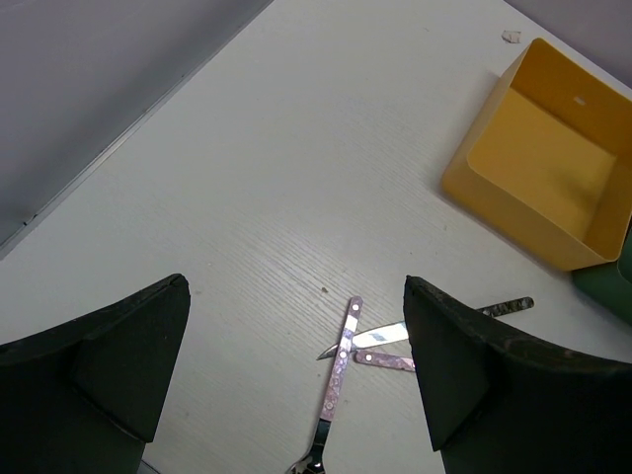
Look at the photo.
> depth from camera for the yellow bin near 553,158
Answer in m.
approx. 0.475 m
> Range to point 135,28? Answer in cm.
approx. 36.9 cm
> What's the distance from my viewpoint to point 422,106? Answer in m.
approx. 0.464 m
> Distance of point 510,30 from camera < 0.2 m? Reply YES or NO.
NO
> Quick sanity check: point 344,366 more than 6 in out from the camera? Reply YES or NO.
YES
